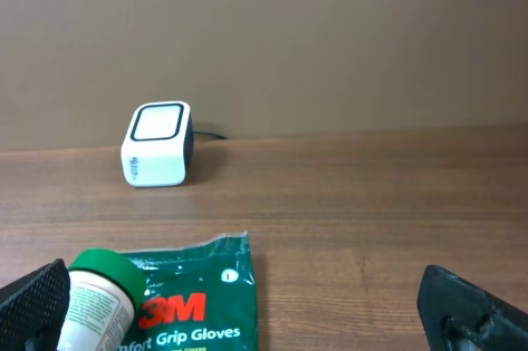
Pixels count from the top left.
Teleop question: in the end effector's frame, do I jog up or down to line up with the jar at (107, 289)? down
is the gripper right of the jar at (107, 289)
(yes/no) yes
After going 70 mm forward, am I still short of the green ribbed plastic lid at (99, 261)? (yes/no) yes
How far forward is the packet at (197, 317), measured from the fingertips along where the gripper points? 13.5 cm
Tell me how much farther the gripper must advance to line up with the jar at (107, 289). 12.6 cm
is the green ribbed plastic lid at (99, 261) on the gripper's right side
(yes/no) no
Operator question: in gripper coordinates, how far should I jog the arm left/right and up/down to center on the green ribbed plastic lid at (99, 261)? 11.3 cm to the left and 12.4 cm down
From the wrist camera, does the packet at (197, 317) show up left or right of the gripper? left
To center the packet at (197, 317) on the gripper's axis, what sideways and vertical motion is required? 3.9 cm to the left and 17.1 cm down
